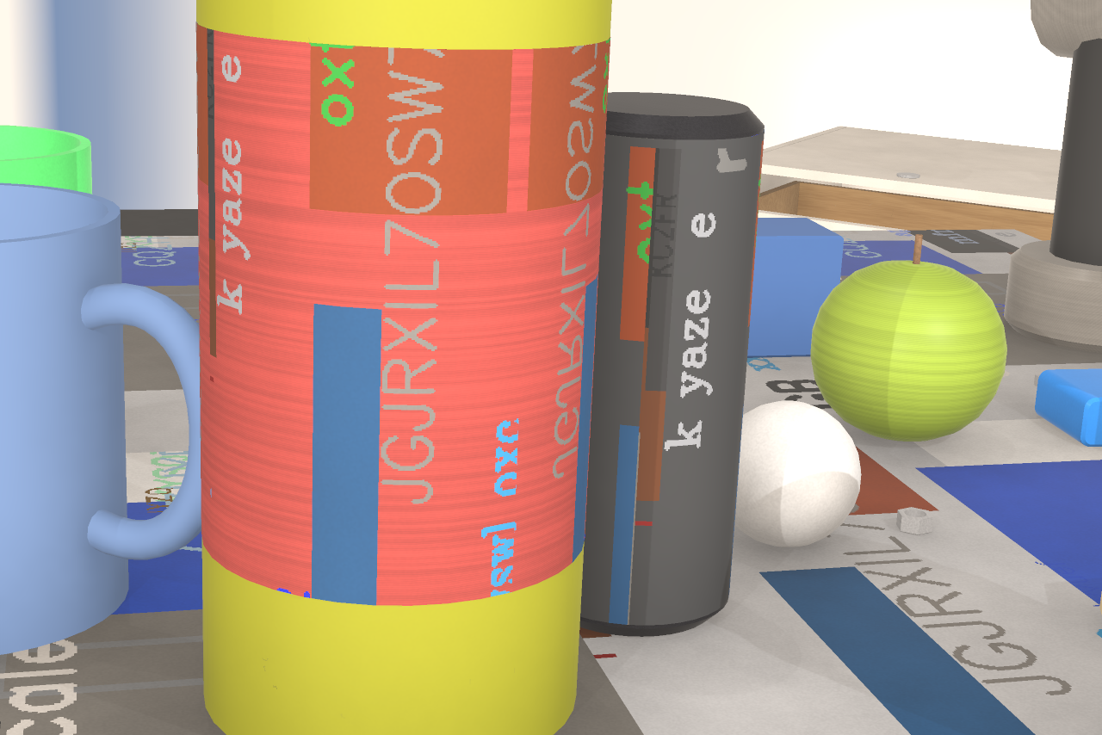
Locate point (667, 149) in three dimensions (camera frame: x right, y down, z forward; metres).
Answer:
(0.028, -0.051, 0.419)

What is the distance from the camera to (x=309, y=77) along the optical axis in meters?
0.343

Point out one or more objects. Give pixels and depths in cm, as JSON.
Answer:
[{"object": "nut", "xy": [914, 521], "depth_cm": 53.7}, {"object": "ball", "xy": [795, 474], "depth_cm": 50.0}]

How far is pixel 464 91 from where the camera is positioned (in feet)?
1.129

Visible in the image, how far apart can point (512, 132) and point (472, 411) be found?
0.057 metres

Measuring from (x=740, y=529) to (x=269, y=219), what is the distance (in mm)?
212

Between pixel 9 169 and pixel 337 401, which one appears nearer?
pixel 337 401

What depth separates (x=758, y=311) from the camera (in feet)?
2.367

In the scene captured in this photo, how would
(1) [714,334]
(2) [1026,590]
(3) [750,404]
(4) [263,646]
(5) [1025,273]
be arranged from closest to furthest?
(4) [263,646] < (1) [714,334] < (2) [1026,590] < (3) [750,404] < (5) [1025,273]

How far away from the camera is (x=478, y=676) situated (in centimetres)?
38.1

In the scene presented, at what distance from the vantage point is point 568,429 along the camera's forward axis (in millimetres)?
384

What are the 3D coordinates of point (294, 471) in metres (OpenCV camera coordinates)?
(-0.053, 0.021, 0.366)

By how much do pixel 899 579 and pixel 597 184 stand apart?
0.181 metres

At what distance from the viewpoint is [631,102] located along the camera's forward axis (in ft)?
1.450

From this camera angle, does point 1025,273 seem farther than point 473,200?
Yes

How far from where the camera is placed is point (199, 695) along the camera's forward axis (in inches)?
16.33

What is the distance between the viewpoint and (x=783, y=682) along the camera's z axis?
1.427ft

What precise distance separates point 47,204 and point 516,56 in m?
0.180
